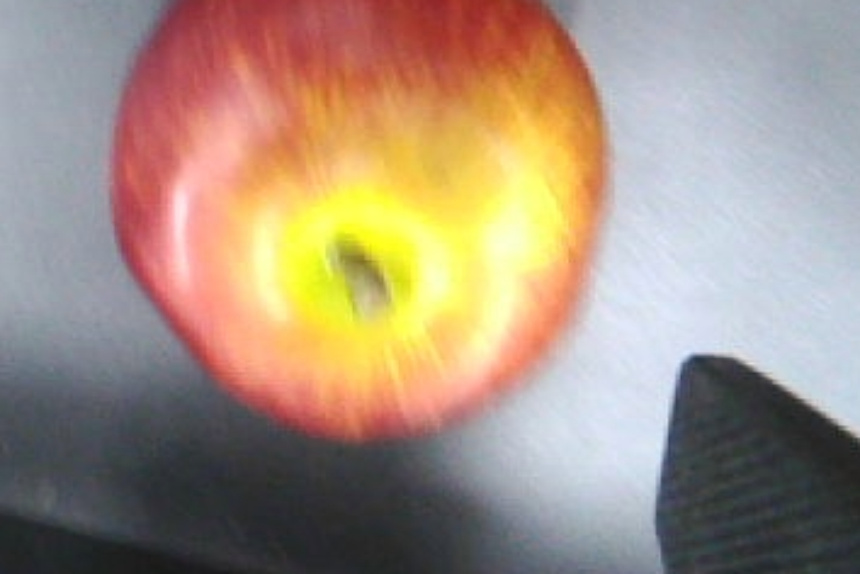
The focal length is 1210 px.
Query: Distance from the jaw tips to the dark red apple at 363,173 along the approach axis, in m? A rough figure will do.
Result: 0.03
